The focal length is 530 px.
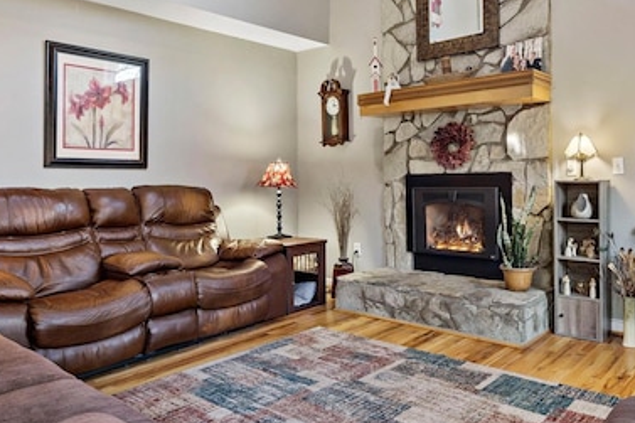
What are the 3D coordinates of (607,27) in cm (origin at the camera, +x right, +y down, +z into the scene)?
(200, -127, 335)

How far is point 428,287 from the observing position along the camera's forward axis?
3.95m

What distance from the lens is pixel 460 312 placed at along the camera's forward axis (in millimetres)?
3610

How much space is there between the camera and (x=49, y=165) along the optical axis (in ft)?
13.2

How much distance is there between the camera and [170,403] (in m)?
2.76

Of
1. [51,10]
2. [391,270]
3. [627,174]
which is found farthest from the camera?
[391,270]

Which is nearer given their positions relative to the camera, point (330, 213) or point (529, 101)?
point (529, 101)

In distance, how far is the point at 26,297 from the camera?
3024 mm

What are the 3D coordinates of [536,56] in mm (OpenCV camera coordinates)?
(1636, -1155, 3690)

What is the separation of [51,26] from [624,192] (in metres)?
4.19

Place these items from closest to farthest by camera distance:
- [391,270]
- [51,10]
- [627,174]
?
[627,174], [51,10], [391,270]

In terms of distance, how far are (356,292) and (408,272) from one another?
547mm

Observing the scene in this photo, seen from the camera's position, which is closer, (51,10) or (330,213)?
(51,10)

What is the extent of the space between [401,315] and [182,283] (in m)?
1.58

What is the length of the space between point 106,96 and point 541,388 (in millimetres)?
3651

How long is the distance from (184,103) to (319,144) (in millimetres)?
1381

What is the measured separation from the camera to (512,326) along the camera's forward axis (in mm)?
3348

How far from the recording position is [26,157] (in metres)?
3.93

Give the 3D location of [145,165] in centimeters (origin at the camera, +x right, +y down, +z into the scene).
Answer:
(-138, -39, 451)

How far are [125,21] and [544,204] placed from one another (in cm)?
357

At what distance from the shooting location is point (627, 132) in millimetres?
3317

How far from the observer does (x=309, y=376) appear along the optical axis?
3.00 m

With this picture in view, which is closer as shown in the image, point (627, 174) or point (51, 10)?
point (627, 174)
